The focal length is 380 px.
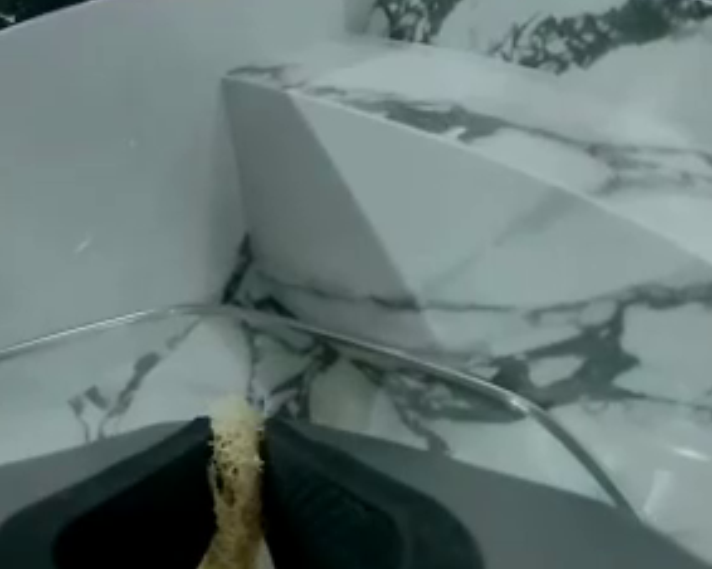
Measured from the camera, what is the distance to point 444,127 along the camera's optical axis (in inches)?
3.91

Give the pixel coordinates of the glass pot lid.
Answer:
[11, 404]

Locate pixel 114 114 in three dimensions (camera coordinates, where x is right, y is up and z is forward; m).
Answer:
(-0.084, 0.061, 0.108)

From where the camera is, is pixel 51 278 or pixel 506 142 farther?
pixel 51 278

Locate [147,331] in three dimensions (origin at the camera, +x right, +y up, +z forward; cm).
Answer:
(-10.9, -2.8, 18.3)

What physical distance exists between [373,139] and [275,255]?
10.0cm

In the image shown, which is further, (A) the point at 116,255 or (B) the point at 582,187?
(A) the point at 116,255

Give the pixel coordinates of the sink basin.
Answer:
(486,167)

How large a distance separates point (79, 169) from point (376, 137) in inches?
4.14

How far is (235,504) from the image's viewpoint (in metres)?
0.099

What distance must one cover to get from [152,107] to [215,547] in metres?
0.152

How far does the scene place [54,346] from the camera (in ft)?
0.461

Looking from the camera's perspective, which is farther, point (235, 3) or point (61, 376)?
point (61, 376)

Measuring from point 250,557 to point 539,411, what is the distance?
97 millimetres

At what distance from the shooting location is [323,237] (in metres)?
0.154

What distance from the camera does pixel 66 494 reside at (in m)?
0.055

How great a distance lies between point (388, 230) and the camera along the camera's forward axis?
0.413ft

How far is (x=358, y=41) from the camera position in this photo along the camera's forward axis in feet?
0.531

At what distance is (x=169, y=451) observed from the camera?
8.1 centimetres
